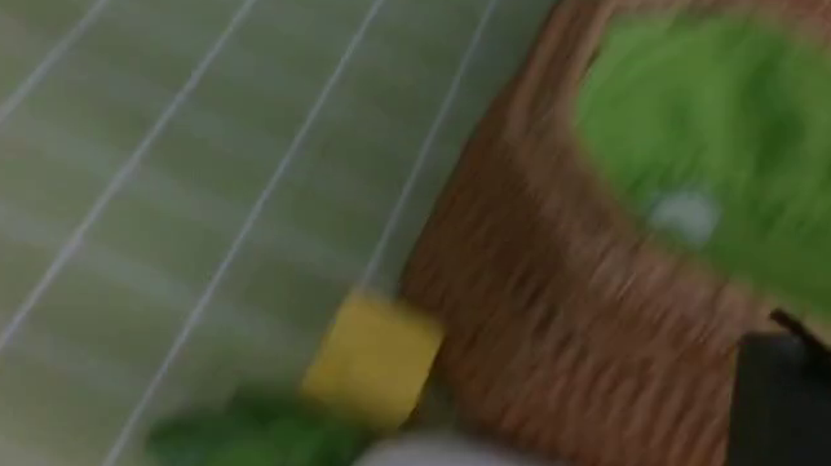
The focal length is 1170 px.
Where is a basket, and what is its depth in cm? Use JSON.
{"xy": [595, 328], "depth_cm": 33.7}
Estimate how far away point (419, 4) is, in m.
0.523
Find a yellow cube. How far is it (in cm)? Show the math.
Position in the image: (371, 367)
Opposite edges: (350, 414), (398, 304)
Apparent size = sqrt((398 - 350)**2 + (414 - 304)**2) = 120 px
True size ~ 3.7 cm
Distance = focal length * true size / apparent size = 1170 * 3.7 / 120 = 36.1 cm
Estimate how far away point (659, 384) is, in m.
0.345
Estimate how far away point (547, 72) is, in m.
0.365
